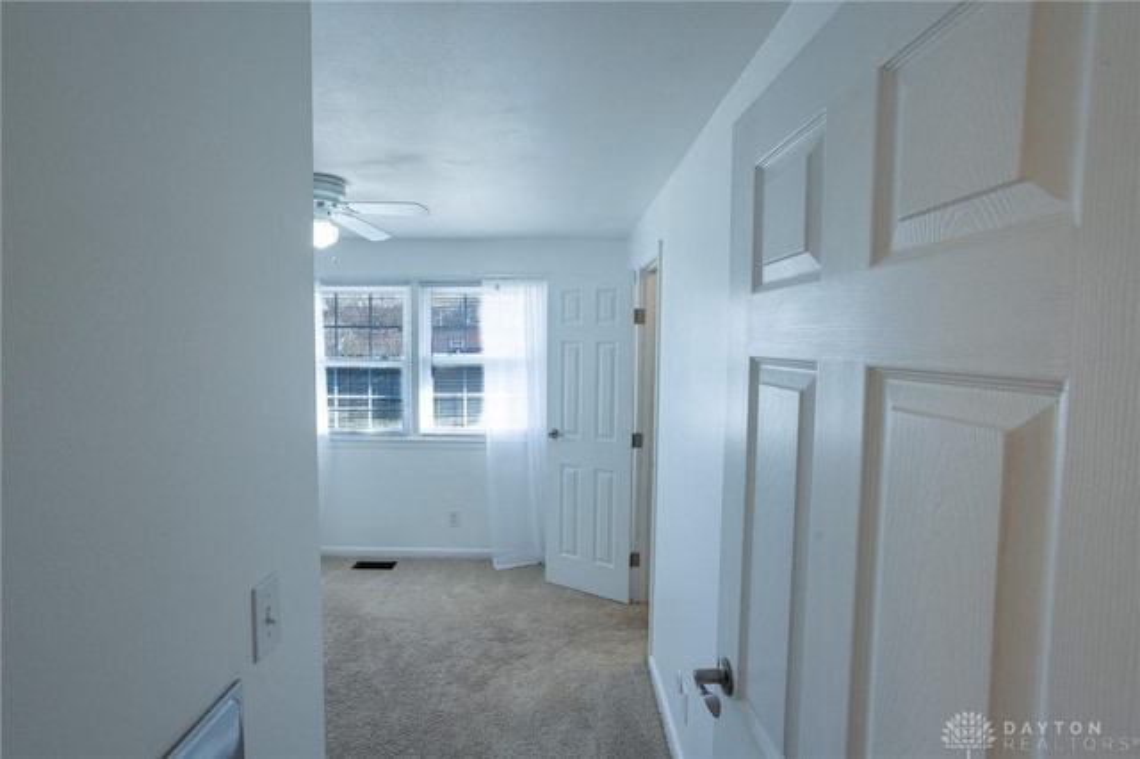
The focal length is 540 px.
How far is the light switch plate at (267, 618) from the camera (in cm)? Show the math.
Edges: (266, 577), (265, 658)
True span ~ 13.3 cm
Apparent span = sqrt((266 - 265)**2 + (658 - 577)**2) = 81 px
Distance = focal length * true span / apparent span = 540 * 13.3 / 81 = 88.7 cm
